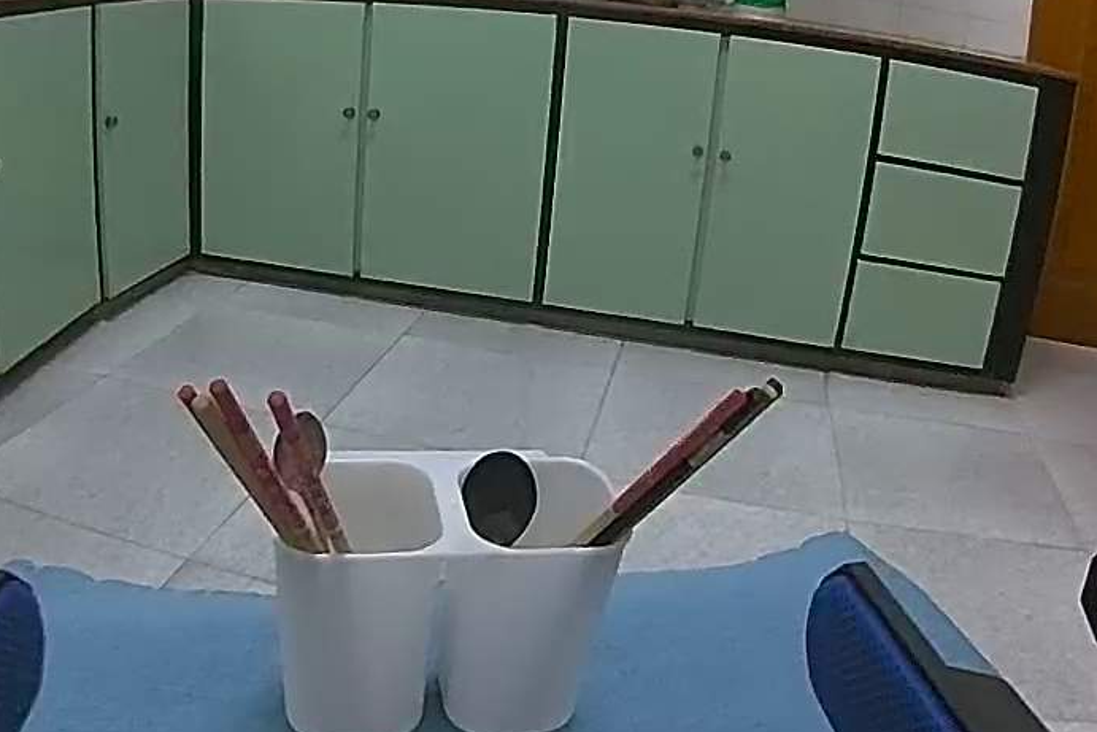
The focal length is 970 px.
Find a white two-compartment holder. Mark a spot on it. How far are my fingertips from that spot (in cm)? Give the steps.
Where the fingertips would meet: at (421, 551), depth ≈ 13.1 cm
White two-compartment holder: at (419, 596), depth ≈ 38.9 cm
Forward = object depth - fingertip depth = 38.9 - 13.1 = 25.8 cm
Right of the fingertips ≈ -0.1 cm
Down from the fingertips ≈ 8.8 cm
Distance = sqrt(forward^2 + right^2 + down^2) = sqrt(25.8^2 + (-0.1)^2 + 8.8^2) = 27.3 cm
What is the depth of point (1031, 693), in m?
1.096
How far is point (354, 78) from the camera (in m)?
2.300
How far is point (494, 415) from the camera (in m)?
1.895
